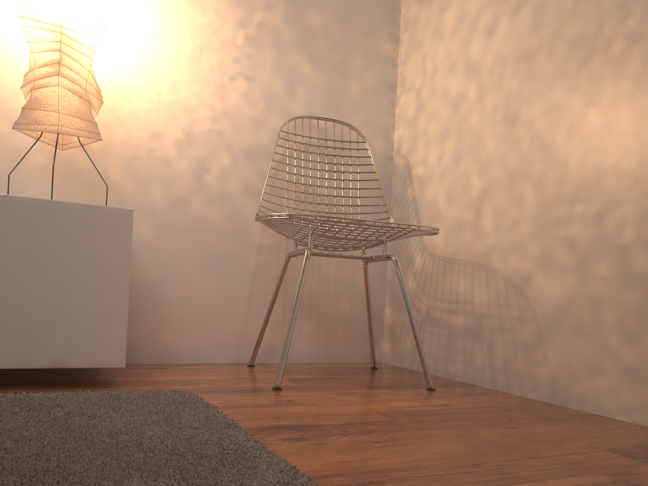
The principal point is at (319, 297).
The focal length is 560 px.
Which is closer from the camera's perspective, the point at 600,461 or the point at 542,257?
the point at 600,461

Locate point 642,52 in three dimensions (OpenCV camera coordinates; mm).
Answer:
(750, -570, 1298)

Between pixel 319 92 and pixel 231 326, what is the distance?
3.05 feet

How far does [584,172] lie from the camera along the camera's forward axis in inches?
56.1

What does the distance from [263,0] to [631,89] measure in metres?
1.27

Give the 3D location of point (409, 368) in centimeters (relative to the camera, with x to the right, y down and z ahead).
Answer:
(33, 26, 207)

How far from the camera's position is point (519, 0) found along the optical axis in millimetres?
1656

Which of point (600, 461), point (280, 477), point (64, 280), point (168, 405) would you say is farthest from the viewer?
point (64, 280)

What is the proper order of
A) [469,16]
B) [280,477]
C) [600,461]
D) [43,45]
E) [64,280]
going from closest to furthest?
[280,477]
[600,461]
[64,280]
[43,45]
[469,16]

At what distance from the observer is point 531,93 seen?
1.60 metres

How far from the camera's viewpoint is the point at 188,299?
189cm

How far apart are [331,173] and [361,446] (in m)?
1.37

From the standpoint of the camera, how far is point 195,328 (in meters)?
1.90

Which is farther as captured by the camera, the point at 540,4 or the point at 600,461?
the point at 540,4

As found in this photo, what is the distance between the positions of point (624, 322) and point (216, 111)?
4.62 ft

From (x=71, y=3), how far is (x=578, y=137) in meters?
1.37

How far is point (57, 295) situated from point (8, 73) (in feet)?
2.61

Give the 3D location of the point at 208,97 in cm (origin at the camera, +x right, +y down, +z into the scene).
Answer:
(-38, -68, 190)

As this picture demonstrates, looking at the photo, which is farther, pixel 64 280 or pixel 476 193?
pixel 476 193

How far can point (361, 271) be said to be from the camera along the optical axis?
7.14 feet

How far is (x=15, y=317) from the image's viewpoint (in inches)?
49.7

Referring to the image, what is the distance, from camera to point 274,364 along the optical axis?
1981 mm

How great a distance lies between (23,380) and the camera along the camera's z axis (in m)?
1.40
